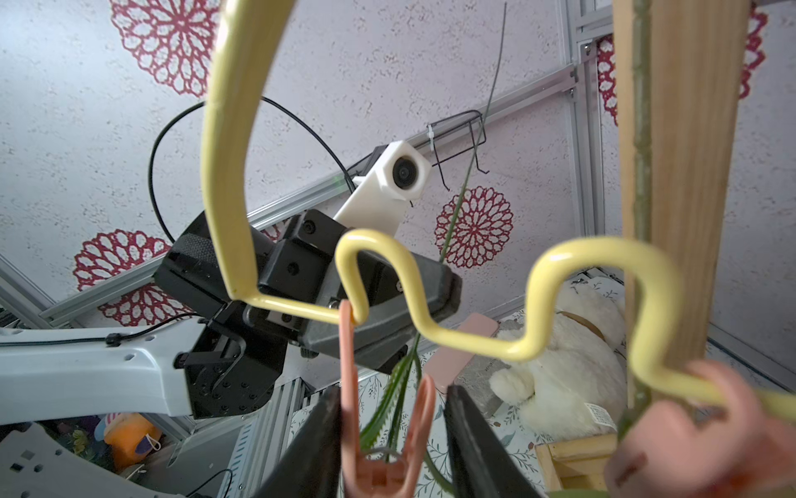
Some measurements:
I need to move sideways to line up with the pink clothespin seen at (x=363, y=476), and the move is 0.010 metres left.
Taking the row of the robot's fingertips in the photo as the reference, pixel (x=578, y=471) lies below it.
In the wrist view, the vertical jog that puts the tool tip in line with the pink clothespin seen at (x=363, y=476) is 0.007 metres down.
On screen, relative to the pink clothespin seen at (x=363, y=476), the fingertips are higher.
